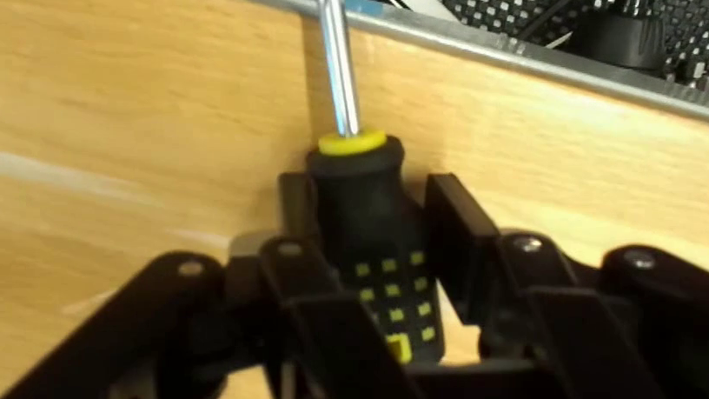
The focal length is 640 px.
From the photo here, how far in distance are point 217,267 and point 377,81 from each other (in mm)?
64

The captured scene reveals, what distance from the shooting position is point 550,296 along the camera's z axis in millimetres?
103

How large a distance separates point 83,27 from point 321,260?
0.08 meters

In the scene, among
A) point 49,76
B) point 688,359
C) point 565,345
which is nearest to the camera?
point 565,345

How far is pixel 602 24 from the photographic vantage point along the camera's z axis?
25.1cm

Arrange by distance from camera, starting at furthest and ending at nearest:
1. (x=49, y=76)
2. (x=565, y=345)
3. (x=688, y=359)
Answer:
1. (x=49, y=76)
2. (x=688, y=359)
3. (x=565, y=345)

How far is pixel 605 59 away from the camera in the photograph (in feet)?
0.82

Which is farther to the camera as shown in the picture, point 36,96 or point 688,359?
point 36,96

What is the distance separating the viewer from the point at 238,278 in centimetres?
12.1

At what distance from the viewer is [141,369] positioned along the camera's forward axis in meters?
0.09

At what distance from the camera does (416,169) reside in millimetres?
166

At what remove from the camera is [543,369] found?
0.304 ft

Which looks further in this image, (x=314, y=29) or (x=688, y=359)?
(x=314, y=29)

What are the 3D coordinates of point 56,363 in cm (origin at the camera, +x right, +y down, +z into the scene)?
(-4.3, 2.4, 8.7)

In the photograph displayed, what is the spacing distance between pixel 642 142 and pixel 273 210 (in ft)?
0.31

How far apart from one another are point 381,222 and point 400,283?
1.5 centimetres

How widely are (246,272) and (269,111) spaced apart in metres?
0.05

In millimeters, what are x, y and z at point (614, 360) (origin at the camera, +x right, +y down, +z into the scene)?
(34, 21, 88)

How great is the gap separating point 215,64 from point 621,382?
0.11 m

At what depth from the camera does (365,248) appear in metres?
0.15

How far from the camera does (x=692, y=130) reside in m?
0.17

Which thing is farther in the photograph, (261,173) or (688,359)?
(261,173)

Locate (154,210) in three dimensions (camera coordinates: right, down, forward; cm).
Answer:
(-5.3, 0.3, 16.4)
